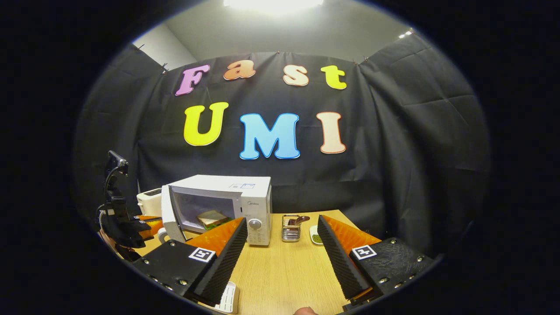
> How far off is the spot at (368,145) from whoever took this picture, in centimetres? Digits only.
77.1
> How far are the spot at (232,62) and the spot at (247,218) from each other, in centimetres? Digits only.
117.8
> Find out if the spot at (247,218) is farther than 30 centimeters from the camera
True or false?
True
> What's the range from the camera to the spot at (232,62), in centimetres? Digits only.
78.7
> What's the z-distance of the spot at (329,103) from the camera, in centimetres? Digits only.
81.0
